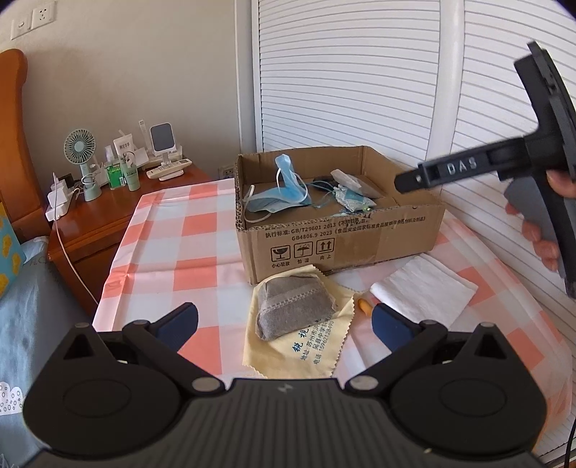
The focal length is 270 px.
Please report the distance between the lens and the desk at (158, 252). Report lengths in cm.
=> Depth: 35.5 cm.
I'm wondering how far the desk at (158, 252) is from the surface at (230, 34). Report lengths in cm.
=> 92.8 cm
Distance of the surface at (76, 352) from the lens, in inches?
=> Its depth is about 2.6 in.
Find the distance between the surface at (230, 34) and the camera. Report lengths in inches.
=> Its depth is about 31.2 in.
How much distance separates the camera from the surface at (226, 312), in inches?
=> About 10.9 in.
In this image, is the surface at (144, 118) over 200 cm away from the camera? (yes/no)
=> no
